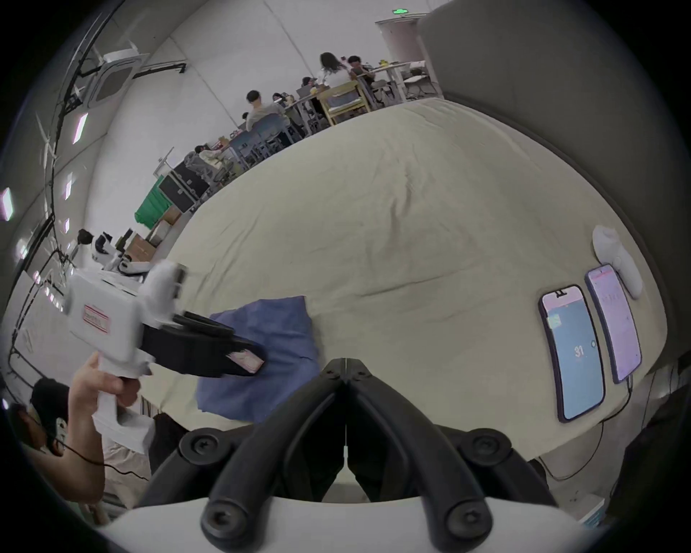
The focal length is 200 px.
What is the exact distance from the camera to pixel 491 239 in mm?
257

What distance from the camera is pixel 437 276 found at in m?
0.27

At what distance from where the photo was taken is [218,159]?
2.88 metres

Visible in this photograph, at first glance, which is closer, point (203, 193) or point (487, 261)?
point (487, 261)

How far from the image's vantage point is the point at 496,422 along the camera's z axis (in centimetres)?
14.1

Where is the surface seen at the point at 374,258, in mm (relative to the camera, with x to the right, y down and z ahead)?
(48, -30, 328)

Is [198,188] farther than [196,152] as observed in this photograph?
Yes

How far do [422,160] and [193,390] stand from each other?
76.9 centimetres

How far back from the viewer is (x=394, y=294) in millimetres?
279

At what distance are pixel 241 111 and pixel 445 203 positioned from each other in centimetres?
657.3

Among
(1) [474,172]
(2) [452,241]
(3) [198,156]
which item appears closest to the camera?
(2) [452,241]

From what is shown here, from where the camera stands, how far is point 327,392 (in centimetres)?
8.0

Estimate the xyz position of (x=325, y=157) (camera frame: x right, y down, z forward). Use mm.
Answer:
(-73, -451, 693)

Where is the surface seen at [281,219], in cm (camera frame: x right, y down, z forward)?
(-17.4, -15.8, 53.5)

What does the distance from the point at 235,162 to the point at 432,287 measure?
4405 millimetres

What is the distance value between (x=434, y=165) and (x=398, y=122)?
464 millimetres

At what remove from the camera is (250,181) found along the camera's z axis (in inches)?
39.06

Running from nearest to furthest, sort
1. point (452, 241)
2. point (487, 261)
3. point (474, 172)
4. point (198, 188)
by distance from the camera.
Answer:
point (487, 261) < point (452, 241) < point (474, 172) < point (198, 188)

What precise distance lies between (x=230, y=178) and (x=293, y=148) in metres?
3.24

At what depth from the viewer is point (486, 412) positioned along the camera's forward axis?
15.3 centimetres

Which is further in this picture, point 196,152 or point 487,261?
point 196,152

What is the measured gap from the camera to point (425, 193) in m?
0.37

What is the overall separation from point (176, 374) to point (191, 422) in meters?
0.16
